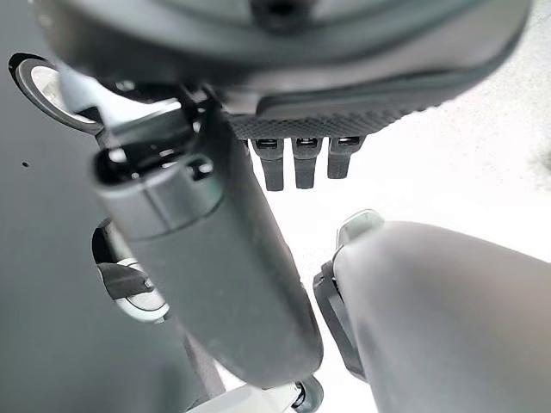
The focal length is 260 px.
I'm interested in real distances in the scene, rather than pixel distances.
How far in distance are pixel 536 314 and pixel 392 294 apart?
0.04 m

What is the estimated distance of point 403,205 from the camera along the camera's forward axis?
0.47 meters

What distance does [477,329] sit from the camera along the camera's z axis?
0.07m

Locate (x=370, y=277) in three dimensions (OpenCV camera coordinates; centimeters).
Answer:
(5.6, 3.6, 14.8)

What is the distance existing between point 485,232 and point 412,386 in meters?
0.49

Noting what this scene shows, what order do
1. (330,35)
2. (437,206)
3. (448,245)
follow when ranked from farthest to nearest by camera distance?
(437,206) > (448,245) > (330,35)

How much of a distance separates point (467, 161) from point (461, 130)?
56 millimetres

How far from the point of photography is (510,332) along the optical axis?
68 millimetres

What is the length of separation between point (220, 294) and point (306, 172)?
108mm

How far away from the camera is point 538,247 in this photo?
41.4 cm

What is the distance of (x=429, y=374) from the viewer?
0.217ft

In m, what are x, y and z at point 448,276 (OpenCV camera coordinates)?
(0.062, 0.022, 0.091)

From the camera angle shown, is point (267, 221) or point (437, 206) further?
point (437, 206)

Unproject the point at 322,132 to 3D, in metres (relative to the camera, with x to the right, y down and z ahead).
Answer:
(0.016, -0.026, 0.082)

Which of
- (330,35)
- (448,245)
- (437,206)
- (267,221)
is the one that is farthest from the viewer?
(437,206)

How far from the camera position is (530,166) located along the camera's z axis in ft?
1.38

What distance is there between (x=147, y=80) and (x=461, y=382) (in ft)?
0.32

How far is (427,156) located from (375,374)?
1.579 feet

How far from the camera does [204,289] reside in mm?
60

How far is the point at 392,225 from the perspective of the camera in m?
0.18

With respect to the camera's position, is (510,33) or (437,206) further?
(437,206)

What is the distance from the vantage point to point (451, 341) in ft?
0.23

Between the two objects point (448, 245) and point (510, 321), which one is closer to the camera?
point (510, 321)
